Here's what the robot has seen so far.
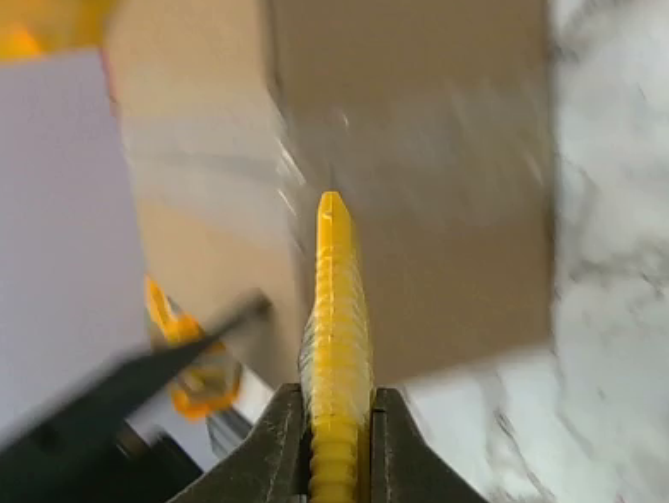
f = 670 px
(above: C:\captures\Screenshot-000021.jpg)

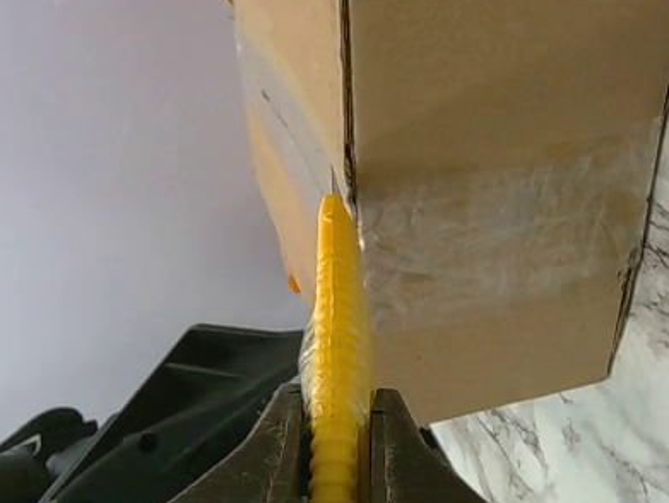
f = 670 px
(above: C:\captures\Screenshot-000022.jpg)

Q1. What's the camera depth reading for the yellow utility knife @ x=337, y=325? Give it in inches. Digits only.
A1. 5.2

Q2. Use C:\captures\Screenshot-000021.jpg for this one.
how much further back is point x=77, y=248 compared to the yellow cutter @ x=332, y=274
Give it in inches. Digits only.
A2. 26.9

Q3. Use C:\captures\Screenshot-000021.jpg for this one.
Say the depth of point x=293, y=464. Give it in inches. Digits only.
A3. 3.9

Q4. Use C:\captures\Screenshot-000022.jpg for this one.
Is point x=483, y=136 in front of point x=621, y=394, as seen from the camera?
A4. Yes

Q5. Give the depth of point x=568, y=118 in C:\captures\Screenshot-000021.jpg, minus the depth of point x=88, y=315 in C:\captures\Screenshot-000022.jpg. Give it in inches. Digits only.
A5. -24.7

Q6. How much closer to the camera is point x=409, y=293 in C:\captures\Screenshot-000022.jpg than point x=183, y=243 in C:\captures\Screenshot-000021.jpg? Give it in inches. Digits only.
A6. 4.8

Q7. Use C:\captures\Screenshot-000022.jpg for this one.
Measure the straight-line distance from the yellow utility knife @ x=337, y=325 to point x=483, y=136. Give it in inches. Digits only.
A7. 3.5

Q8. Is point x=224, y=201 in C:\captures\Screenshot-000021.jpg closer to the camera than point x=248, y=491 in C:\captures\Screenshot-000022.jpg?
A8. No

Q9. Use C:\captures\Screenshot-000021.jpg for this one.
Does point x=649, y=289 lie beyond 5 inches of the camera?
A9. Yes

